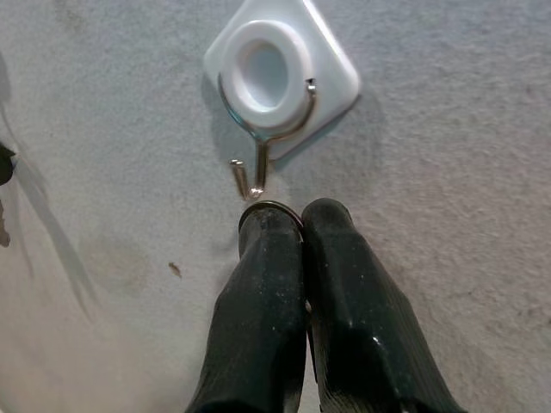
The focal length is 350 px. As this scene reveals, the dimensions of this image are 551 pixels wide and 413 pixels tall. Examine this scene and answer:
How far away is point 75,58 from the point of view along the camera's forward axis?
157mm

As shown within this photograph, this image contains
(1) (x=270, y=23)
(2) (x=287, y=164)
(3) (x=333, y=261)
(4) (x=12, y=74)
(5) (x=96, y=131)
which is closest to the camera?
(3) (x=333, y=261)

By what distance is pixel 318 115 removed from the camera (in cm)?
9.7

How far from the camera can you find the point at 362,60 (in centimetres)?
8.9

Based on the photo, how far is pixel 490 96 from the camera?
7.7 cm

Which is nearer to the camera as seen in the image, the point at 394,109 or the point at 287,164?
the point at 394,109

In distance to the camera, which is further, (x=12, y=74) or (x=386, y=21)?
(x=12, y=74)

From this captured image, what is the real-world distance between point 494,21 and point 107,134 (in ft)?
0.520

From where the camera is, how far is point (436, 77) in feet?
0.267

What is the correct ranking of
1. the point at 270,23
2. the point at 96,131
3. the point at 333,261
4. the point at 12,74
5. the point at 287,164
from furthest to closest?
the point at 12,74 → the point at 96,131 → the point at 287,164 → the point at 270,23 → the point at 333,261

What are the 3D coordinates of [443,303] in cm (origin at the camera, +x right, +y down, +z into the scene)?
(5.1, 3.1, 10.2)

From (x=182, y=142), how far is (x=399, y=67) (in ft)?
0.287

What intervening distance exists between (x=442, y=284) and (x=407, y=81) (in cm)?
5.9

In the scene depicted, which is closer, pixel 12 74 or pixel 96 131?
pixel 96 131

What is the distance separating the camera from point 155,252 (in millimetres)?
181

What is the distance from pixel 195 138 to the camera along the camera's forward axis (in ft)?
0.437

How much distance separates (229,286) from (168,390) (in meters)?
0.208

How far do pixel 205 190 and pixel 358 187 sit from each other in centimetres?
6.6

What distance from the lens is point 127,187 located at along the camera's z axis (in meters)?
0.173

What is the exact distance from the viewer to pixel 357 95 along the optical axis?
0.303 feet

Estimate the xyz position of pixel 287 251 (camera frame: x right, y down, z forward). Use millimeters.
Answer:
(3, 11, 76)

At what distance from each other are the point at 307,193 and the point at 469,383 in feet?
0.259

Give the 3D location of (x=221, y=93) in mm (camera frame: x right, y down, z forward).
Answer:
(-17, -34, 109)
